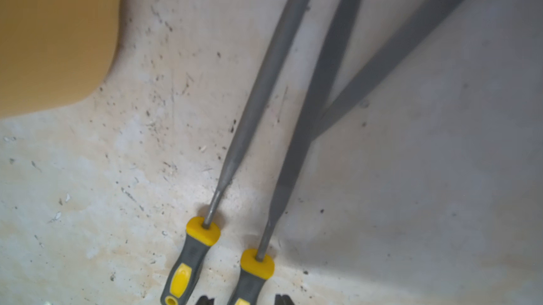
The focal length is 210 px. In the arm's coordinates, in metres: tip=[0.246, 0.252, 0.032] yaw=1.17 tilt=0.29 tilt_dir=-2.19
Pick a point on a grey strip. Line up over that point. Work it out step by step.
Grey strip: pixel (405, 50)
Where the gripper would land: (252, 279)
Error right in the image: about 0.044 m
Error up in the image: about 0.091 m
Image right, in the arm's axes = (cos(yaw), sin(yaw)) = (cos(1.17), sin(1.17)) = (0.390, 0.921)
Image up, in the arm's axes = (-sin(yaw), cos(yaw)) = (-0.921, 0.390)
Move = error right * image right + error up * image up = 0.044 * (0.390, 0.921) + 0.091 * (-0.921, 0.390) = (-0.067, 0.076) m
Target = tip + move = (0.246, 0.252) + (-0.067, 0.076) = (0.179, 0.328) m
Length of the move = sqrt((-0.067)^2 + 0.076^2) = 0.101 m
Lined up before moving (within 0.02 m)? 0.101 >= 0.02, so no
